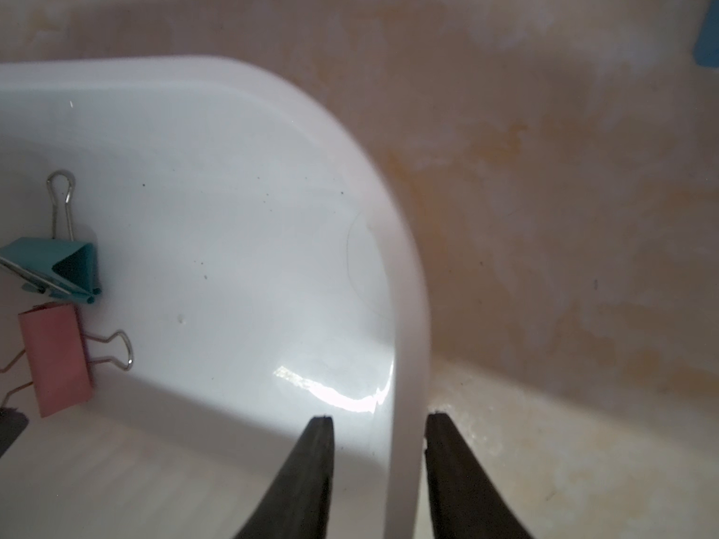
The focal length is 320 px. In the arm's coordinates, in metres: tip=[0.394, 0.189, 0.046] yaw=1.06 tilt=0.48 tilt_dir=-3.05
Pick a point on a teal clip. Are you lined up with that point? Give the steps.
Teal clip: pixel (57, 265)
Going straight down, the gripper lands at: (398, 388)
Gap right in the image ≈ -0.172 m
Gap up in the image ≈ 0.042 m
Image right, in the arm's axes = (cos(yaw), sin(yaw)) = (cos(1.06), sin(1.06)) = (0.489, 0.872)
Image up, in the arm's axes = (-sin(yaw), cos(yaw)) = (-0.872, 0.489)
Move = gap right × image right + gap up × image up = -0.172 × (0.489, 0.872) + 0.042 × (-0.872, 0.489) = (-0.121, -0.129) m
Target = tip + move = (0.394, 0.189) + (-0.121, -0.129) = (0.273, 0.060) m
Length of the move = √((-0.121)² + (-0.129)²) = 0.177 m
Lined up (within 0.02 m)? 0.177 ≥ 0.02, so no
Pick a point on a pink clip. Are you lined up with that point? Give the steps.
Pink clip: pixel (57, 359)
Going straight down, the gripper lands at: (398, 388)
Gap right in the image ≈ -0.183 m
Gap up in the image ≈ -0.005 m (measured parallel to the ground, though from here the point appears above the landing spot)
Image right, in the arm's axes = (cos(yaw), sin(yaw)) = (cos(1.06), sin(1.06)) = (0.489, 0.872)
Image up, in the arm's axes = (-sin(yaw), cos(yaw)) = (-0.872, 0.489)
Move = gap right × image right + gap up × image up = -0.183 × (0.489, 0.872) + (-0.005) × (-0.872, 0.489) = (-0.085, -0.162) m
Target = tip + move = (0.394, 0.189) + (-0.085, -0.162) = (0.309, 0.027) m
Length of the move = √((-0.085)² + (-0.162)²) = 0.183 m
Lined up (within 0.02 m)? 0.183 ≥ 0.02, so no
